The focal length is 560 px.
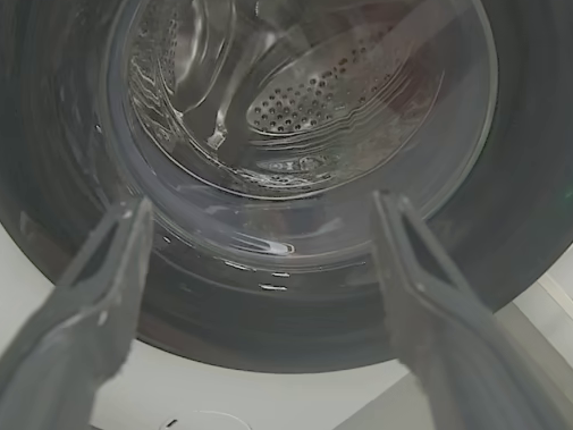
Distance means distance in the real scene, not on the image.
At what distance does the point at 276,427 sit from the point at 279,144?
0.351 meters

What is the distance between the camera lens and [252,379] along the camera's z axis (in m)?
0.621

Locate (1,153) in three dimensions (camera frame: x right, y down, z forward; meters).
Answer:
(-0.217, -0.047, 0.415)

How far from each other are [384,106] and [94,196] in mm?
261

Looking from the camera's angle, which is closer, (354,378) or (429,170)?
(429,170)

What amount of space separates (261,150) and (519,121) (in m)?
0.224

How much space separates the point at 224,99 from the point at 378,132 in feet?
0.468

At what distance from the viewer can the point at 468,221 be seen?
1.549 feet

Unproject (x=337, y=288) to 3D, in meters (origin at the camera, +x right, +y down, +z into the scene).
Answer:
(0.046, 0.066, 0.509)

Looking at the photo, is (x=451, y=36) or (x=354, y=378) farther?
(x=354, y=378)

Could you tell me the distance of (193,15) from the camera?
1.437 feet

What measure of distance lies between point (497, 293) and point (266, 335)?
0.205 m

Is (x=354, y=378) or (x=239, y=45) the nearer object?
(x=239, y=45)

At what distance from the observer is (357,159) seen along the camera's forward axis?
52.3 cm

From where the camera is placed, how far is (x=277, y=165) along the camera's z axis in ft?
1.741

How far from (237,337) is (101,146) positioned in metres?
0.209

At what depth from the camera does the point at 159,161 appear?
0.513 meters

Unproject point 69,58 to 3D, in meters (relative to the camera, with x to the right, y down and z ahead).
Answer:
(-0.161, -0.116, 0.401)

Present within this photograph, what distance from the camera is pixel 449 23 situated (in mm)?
421

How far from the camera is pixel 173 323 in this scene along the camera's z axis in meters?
0.509

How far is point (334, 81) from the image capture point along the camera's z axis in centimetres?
48.4
